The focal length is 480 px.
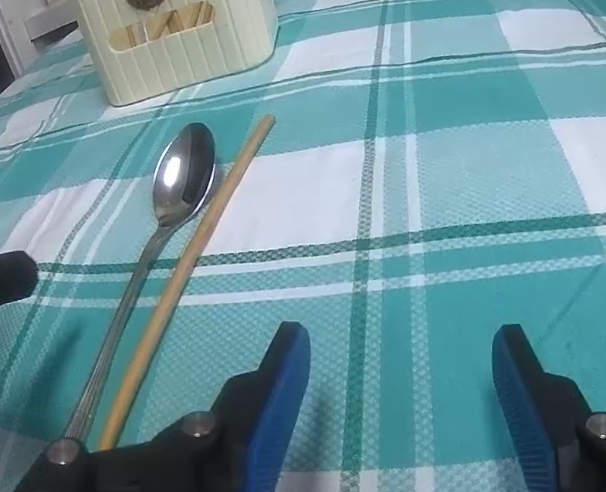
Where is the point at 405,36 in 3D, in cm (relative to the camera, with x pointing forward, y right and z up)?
(33.8, 7.6, 16.4)

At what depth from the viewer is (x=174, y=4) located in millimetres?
321

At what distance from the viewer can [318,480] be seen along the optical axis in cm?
12.9

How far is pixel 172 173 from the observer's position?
0.795ft

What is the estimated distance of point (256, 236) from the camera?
0.214 metres

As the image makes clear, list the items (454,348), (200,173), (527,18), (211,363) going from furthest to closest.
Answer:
(527,18), (200,173), (211,363), (454,348)

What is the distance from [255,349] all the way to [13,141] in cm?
40.0

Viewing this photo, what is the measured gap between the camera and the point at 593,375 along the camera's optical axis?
123 mm

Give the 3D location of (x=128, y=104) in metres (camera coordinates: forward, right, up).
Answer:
(0.383, -0.157, 0.118)

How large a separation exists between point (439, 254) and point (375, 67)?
0.599ft

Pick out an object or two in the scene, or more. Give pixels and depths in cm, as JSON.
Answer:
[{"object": "chopstick", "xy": [207, 237], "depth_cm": 22.1}, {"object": "holder", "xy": [176, 14], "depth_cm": 32.8}, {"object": "spoon", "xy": [187, 168], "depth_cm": 24.2}]

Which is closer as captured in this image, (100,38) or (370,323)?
(370,323)

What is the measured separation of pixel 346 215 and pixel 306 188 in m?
0.032

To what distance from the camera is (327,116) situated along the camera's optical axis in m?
0.275

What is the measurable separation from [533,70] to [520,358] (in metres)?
0.231

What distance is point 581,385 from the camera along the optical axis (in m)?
0.122

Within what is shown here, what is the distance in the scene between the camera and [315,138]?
261 millimetres

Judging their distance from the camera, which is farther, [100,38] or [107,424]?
[100,38]
